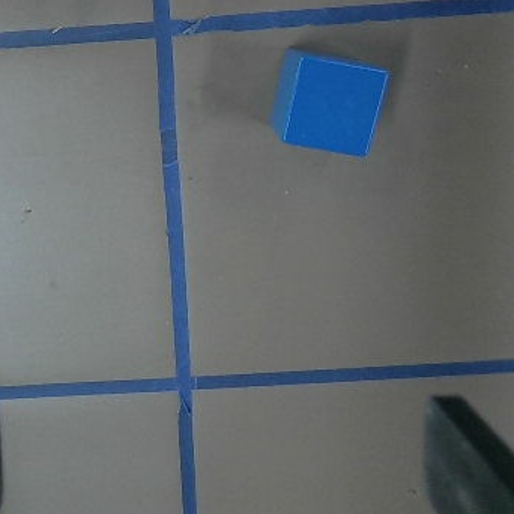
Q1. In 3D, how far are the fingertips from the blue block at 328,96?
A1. 25.0 centimetres

